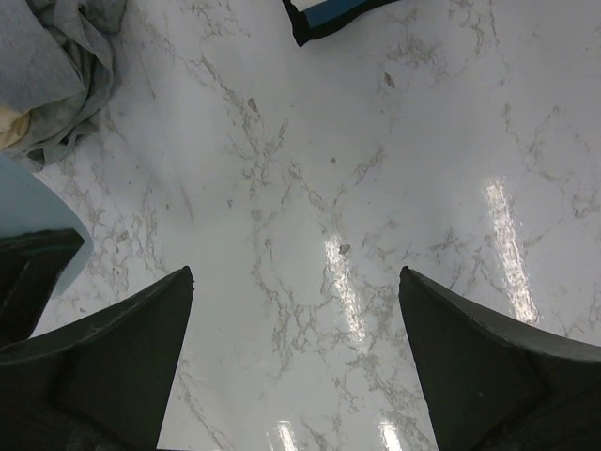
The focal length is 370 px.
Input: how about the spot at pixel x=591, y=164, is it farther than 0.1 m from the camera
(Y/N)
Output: Y
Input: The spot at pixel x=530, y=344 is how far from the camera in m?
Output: Roughly 0.074 m.
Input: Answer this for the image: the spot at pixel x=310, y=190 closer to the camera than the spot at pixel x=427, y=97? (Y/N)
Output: N
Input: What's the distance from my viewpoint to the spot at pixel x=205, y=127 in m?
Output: 0.375 m.
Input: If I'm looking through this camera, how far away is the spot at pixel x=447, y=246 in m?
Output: 0.310 m.
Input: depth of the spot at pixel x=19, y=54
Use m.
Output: That's 0.354 m.
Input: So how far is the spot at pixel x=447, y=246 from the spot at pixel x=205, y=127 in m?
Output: Around 0.260 m.
